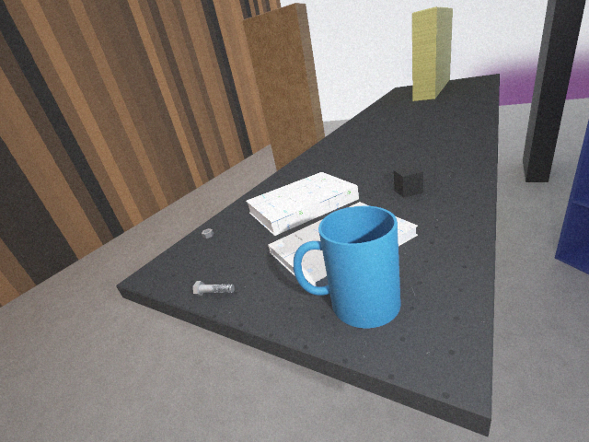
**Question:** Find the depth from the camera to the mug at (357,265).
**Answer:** 30.0 centimetres

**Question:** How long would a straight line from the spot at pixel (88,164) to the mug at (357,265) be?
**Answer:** 271.8 centimetres

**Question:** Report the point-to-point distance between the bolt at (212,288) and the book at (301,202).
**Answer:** 24.4 centimetres

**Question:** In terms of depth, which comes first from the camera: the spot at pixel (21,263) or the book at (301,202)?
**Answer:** the book at (301,202)

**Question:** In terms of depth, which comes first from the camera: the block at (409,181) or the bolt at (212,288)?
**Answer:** the bolt

